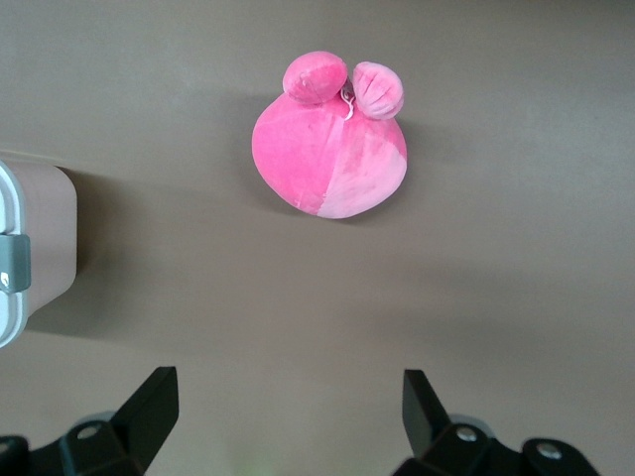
How far left or right, up or down, and forward or back must the fingertips move to reach the lid?
left by 0.316 m, up by 0.030 m and forward by 0.254 m

Looking at the image, does the toy sit to the right of the end effector?
yes

how far forward must the claw go to be level with the toy
0.239 m

